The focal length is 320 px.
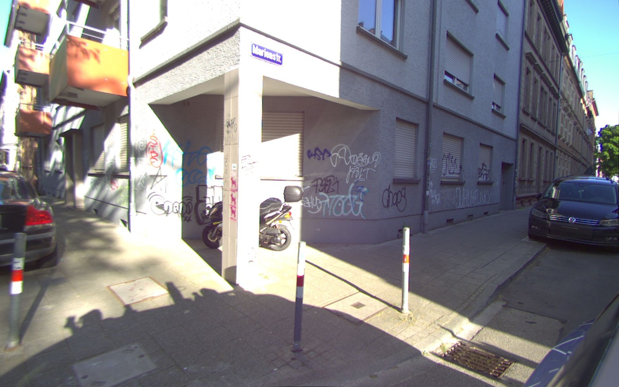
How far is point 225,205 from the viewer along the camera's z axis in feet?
14.8

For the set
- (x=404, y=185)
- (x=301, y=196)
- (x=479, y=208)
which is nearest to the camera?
(x=301, y=196)

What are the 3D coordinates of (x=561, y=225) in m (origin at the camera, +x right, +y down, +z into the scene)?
(5.74, 0.77, 7.17)

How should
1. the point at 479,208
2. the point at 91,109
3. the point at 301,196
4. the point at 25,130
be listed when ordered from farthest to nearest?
the point at 25,130 → the point at 479,208 → the point at 91,109 → the point at 301,196

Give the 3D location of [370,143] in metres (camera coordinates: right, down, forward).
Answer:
(1.38, -0.94, 6.76)

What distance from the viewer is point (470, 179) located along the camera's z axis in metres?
10.8

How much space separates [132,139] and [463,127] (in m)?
9.42

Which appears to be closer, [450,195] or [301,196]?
[301,196]

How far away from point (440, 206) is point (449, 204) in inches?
27.4

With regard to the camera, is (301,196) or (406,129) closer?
(301,196)

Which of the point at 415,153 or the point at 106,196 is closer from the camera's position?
the point at 415,153

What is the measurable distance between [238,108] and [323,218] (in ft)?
10.8

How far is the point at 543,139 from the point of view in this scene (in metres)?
19.8

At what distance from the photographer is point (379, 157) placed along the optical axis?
22.3 feet

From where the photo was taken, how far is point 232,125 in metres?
4.38

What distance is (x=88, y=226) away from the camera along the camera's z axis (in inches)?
311

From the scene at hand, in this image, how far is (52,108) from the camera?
15.7 m

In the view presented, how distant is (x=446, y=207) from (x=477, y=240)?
2.12 metres

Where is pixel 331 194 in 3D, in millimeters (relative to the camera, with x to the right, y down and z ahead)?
(554, 95, 6852)

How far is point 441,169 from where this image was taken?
29.7 ft

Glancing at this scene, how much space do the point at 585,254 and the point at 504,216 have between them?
5654 millimetres

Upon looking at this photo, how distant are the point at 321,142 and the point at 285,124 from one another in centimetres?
87

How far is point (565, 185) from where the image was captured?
918 cm
